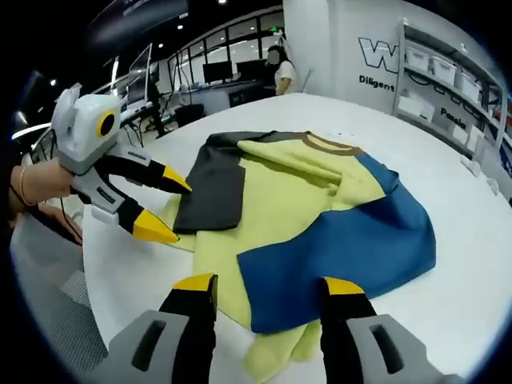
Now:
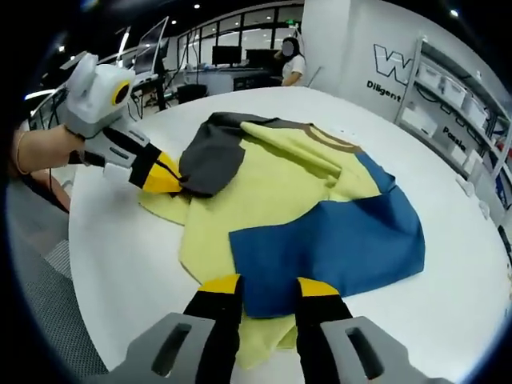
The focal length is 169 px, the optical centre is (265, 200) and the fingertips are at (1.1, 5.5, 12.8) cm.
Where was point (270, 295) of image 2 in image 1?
[278, 310]
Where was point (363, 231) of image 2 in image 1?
[368, 236]
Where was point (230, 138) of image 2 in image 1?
[229, 159]
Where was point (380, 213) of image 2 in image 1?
[385, 215]
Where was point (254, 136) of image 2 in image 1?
[252, 154]
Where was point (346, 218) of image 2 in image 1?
[350, 226]
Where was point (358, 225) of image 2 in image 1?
[362, 230]
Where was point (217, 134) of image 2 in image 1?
[216, 156]
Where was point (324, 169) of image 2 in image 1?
[324, 178]
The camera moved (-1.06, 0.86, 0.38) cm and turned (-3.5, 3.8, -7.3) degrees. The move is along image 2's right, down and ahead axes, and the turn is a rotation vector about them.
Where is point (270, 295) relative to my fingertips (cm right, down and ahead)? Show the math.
In image 1: (278, 310)
Lens distortion: noticeable, but triangulation still works here
With the camera's turn undone = (278, 310) rotated by (3.5, -3.8, 7.3) degrees = (254, 296)
Shift in x = 254 - 270 = -16 px
Pixels from centre = 254 - 265 = -11 px
Depth = (focal length * move right - pixels from centre * move ahead) / shift = (169 * (-1.06) - (-11) * 0.38) / (-16) = (-179.14 - (-4.18)) / (-16) = -174.96 / (-16) = 10.9 cm
Right of the camera ≈ 0.4 cm
Down from the camera ≈ 6.9 cm
From the fingertips = (right, down, depth) - fingertips = (0.4, 6.9, 10.9) - (1.1, 5.5, 12.8) = (-0.7, 1.4, -1.9) cm
Would closing now pinch that exact spot? maybe
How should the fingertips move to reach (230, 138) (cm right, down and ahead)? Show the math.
In image 1: (229, 159)
Lens distortion: small
With the camera's turn undone = (229, 159) rotated by (3.5, -3.8, 7.3) degrees = (223, 142)
Shift in x = 223 - 230 = -7 px, too small to triangulate
Depth by eye ≈ 26.1 cm
Right of the camera ≈ -5.8 cm
Down from the camera ≈ -10.2 cm
From the fingertips = (right, down, depth) - fingertips = (-5.8, -10.2, 26.1) - (1.1, 5.5, 12.8) = (-6.9, -15.7, 13.3) cm
Would closing now pinch that exact spot? no
